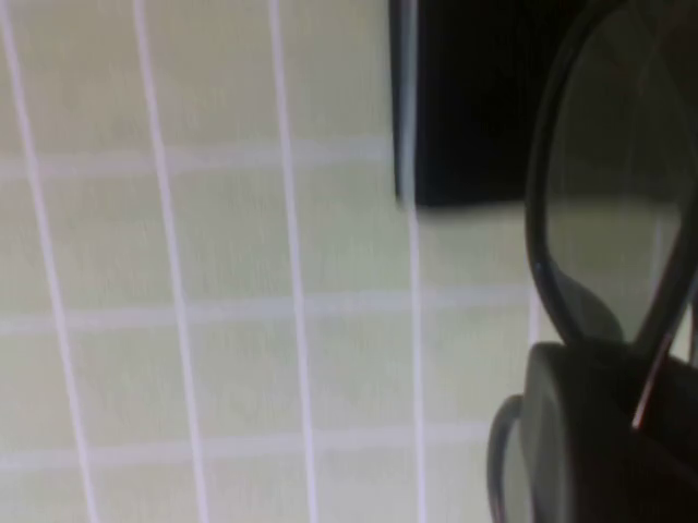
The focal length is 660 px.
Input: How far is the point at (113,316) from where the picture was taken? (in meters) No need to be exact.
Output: 0.23 m
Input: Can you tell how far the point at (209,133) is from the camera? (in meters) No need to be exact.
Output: 0.21 m
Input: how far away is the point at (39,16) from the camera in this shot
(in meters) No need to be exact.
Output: 0.20 m
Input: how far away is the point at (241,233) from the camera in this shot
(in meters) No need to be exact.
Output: 0.22 m
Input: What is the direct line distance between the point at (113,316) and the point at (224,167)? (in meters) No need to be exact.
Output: 0.07 m
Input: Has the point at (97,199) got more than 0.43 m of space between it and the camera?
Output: no
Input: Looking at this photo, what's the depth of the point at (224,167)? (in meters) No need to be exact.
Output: 0.21 m
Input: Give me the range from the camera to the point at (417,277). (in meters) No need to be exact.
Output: 0.23 m
